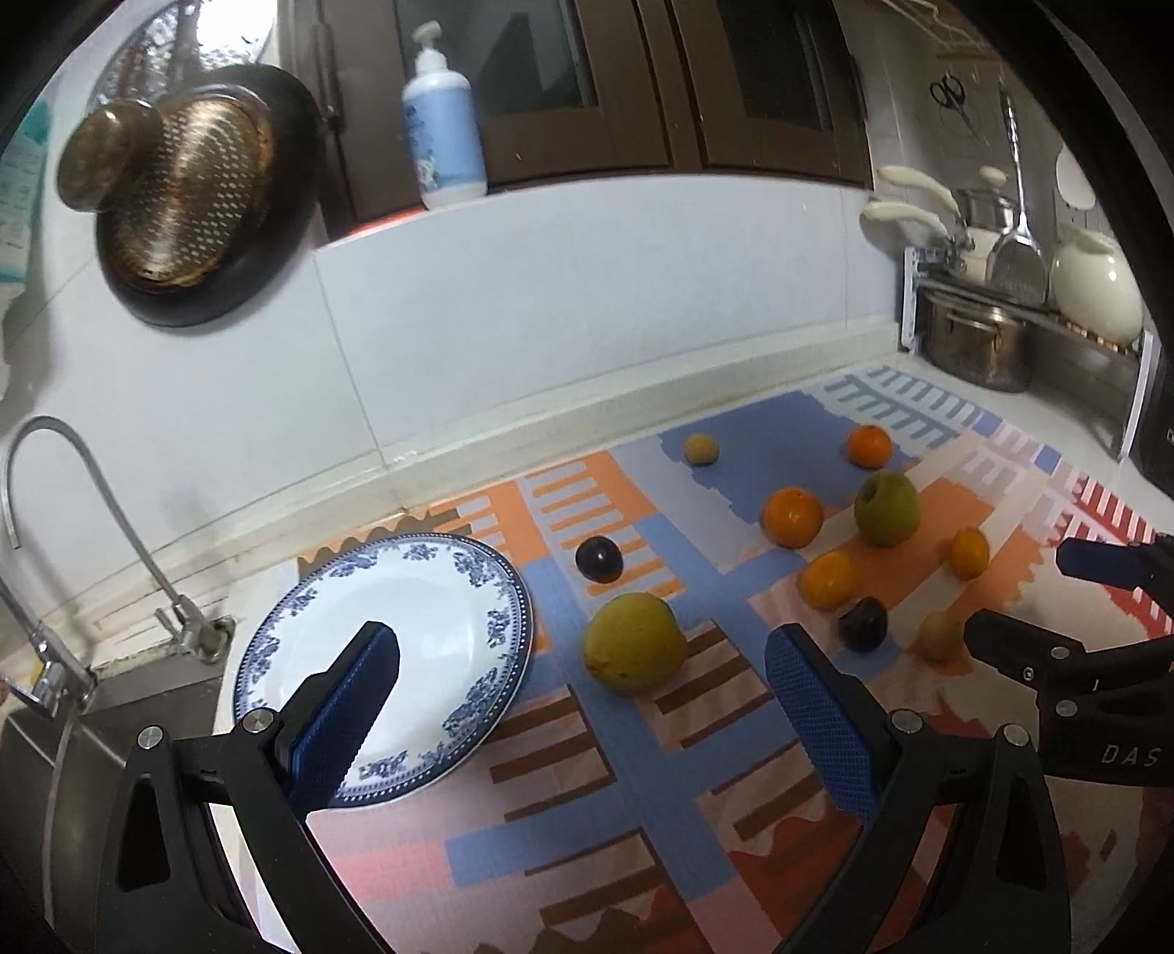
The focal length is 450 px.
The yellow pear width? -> About 0.048 m
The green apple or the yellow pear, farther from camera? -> The green apple
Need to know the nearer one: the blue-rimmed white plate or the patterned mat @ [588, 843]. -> The patterned mat
